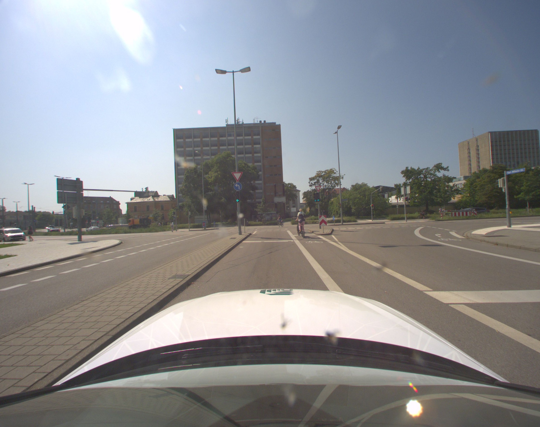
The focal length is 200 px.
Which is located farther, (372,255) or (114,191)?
(114,191)

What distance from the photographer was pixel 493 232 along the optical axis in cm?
1144

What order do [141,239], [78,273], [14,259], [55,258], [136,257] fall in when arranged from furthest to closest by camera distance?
[141,239]
[14,259]
[55,258]
[136,257]
[78,273]

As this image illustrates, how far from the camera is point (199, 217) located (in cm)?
6795

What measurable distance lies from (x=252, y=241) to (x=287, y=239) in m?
2.16

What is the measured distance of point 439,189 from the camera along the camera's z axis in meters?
41.9

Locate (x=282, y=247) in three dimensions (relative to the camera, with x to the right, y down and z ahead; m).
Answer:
(0.39, 1.59, 9.24)

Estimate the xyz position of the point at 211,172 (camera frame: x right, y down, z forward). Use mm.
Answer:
(-16582, -10495, 53720)

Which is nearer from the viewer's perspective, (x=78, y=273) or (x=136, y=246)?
(x=78, y=273)

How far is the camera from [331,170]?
2738 inches

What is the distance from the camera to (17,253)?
41.7 ft

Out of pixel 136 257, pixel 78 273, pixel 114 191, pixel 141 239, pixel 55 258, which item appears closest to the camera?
pixel 78 273

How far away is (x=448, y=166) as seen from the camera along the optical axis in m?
44.1

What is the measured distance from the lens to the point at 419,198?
4465 centimetres

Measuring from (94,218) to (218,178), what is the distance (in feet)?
160

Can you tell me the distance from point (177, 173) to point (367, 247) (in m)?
84.3

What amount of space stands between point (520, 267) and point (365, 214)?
173 ft

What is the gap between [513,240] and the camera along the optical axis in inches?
336

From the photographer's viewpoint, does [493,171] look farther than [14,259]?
Yes

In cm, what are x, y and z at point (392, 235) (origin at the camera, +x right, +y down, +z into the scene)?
(735, 142, 1255)

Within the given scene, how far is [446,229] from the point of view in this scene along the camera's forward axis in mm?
14002

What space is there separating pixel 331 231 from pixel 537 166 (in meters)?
90.5

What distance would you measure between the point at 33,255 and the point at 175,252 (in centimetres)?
876
